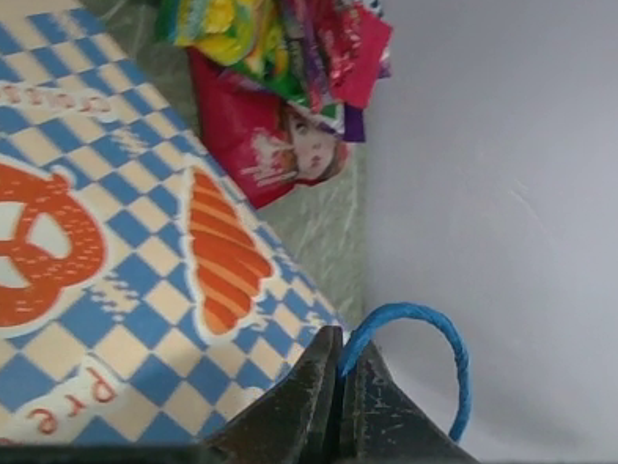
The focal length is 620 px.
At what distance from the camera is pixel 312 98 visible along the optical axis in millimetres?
492

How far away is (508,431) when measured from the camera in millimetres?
857

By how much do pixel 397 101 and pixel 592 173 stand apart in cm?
27.9

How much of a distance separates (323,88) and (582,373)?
0.550 meters

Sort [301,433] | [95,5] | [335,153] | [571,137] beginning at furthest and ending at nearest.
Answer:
[571,137] > [335,153] > [95,5] > [301,433]

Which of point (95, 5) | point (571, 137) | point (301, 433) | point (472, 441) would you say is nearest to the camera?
point (301, 433)

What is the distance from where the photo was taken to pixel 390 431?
0.084m

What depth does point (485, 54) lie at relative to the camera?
779mm

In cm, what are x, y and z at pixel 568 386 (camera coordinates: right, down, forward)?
(35.4, 21.0, 79.9)

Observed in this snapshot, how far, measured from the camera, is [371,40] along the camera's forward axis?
1.688 feet

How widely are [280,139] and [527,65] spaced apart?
0.371 meters

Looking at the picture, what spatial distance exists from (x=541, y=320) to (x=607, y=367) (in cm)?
10.4

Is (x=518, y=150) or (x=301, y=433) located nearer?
(x=301, y=433)

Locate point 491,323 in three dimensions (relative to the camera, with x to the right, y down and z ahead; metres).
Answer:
(0.255, 0.127, 0.836)

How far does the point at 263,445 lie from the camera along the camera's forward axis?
0.259 feet

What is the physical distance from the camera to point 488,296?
0.831 metres

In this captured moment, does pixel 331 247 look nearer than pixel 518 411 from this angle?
Yes

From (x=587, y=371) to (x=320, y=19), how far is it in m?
0.584

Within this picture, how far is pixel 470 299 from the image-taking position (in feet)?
2.772

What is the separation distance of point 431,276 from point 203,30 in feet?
1.742

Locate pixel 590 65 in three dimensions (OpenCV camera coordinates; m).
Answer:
(0.335, -0.199, 0.712)

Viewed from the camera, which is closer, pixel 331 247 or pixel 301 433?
pixel 301 433

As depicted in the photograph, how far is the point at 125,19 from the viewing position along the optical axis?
1.601 feet
